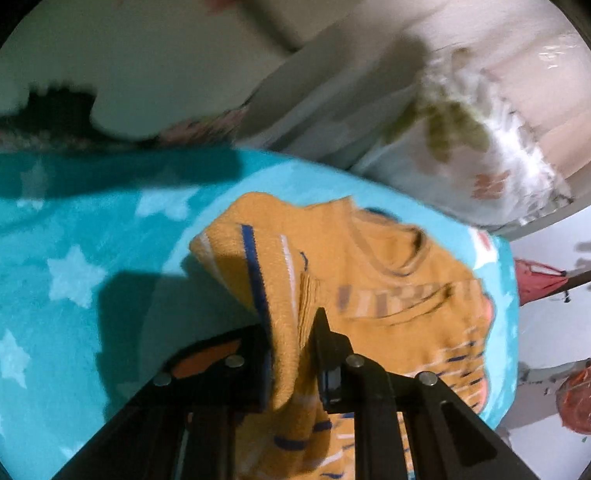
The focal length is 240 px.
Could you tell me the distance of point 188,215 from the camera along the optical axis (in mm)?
179

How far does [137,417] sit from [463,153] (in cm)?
31.0

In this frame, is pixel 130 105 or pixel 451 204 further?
pixel 451 204

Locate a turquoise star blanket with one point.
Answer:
(64, 244)

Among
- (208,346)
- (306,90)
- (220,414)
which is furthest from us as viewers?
(306,90)

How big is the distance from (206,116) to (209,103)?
2.4 centimetres

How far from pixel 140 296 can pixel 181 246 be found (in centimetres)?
5.1

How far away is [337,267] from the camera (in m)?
0.198

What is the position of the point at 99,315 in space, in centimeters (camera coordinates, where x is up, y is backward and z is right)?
(-5.3, -12.5, -14.4)

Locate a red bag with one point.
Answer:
[586, 400]

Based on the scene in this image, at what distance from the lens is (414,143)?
0.716 feet

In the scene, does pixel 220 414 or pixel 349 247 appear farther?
pixel 349 247

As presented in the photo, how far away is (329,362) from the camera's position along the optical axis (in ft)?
0.256

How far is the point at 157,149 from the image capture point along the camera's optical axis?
0.174 metres

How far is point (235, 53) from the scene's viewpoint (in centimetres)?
8.8

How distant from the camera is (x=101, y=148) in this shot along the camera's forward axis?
13.9 centimetres

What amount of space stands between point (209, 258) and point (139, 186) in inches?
4.67

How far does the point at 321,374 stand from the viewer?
0.239ft

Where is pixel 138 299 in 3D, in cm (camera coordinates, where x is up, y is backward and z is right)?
(-4.2, -14.4, -11.5)
